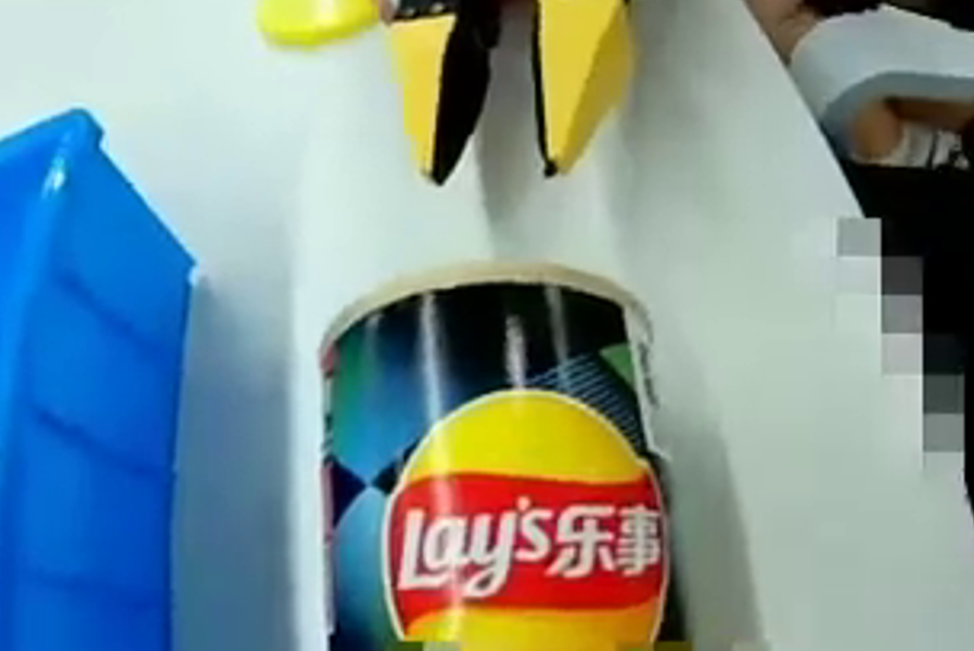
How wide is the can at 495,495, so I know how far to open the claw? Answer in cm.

5.7 centimetres

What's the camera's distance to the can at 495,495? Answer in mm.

100 millimetres

